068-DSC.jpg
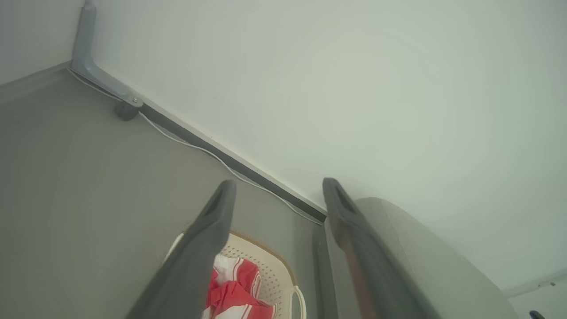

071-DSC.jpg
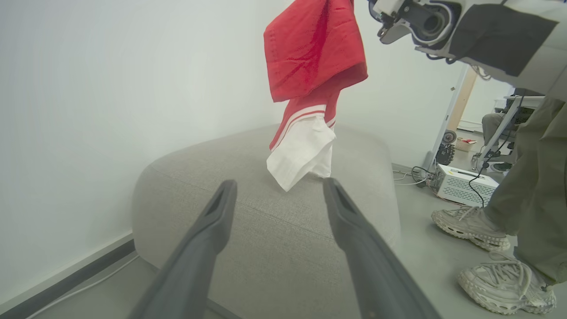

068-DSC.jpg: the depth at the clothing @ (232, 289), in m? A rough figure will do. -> It's 0.46m away.
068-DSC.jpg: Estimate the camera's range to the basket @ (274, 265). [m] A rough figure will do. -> About 0.53m from the camera.
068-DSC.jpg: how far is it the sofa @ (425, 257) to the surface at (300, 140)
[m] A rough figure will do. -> I get 0.51m.
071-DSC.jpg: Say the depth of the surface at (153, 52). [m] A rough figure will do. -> Looks like 0.53m.
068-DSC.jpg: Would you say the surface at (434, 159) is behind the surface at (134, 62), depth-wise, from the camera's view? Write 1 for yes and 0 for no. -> 1
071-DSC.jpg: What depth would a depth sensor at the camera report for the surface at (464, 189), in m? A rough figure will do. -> It's roughly 1.22m from the lens.
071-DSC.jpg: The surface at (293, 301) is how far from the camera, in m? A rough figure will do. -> Approximately 0.34m.
